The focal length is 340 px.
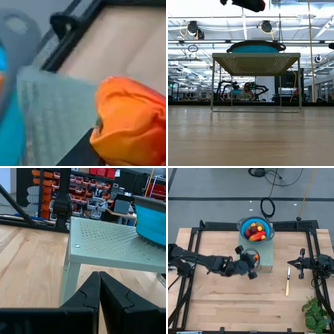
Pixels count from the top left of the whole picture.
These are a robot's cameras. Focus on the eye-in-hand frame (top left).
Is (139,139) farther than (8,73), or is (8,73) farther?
(8,73)

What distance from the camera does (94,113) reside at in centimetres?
28.1

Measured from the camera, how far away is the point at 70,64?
59.1cm

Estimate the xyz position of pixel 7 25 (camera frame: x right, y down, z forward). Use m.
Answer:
(-0.062, -0.047, 0.282)

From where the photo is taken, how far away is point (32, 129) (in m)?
0.296

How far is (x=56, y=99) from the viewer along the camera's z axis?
1.021 ft

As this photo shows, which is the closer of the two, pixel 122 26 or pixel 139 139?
pixel 139 139

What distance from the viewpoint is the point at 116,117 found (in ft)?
0.289

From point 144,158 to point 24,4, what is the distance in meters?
2.732

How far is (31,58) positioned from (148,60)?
30.9 cm

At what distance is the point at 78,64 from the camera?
58.2 cm

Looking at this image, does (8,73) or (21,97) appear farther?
(21,97)

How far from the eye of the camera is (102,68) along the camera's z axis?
21.67 inches

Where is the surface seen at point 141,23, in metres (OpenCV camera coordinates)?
(0.103, -0.105, 0.590)

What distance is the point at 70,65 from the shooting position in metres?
0.589

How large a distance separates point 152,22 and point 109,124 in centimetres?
51.7

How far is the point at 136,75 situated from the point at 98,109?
0.423 m
